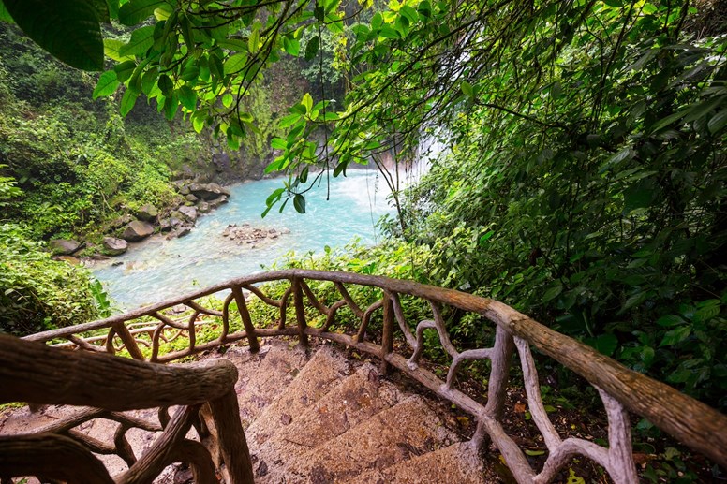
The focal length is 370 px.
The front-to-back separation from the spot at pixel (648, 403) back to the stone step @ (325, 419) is 1.18 m.
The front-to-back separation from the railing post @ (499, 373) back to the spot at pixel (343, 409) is 0.63 m.
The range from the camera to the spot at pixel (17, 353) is 0.92 m.
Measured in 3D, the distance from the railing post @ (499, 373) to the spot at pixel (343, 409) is 1.12 m.
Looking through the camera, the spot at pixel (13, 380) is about 0.92 m away.
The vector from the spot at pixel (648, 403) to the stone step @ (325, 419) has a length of 1.76 m.
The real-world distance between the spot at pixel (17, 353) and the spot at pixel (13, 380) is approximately 0.07 m.
